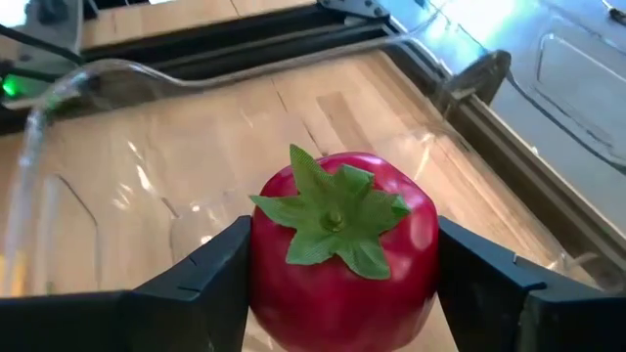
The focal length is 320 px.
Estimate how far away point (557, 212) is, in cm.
20.5
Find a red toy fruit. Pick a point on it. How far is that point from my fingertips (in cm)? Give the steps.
Where the fingertips would meet: at (349, 231), depth ≈ 10.9 cm
Red toy fruit: at (344, 264), depth ≈ 7.7 cm
Forward = object depth − fingertip depth = 7.7 − 10.9 = -3.2 cm
Right of the fingertips ≈ -0.4 cm
Down from the fingertips ≈ 0.3 cm
Total distance = √(forward² + right² + down²) = √((-3.2)² + (-0.4)² + 0.3²) = 3.2 cm
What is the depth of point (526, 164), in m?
0.222
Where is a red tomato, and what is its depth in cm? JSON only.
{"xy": [325, 309], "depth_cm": 7.6}
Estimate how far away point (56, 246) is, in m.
0.199
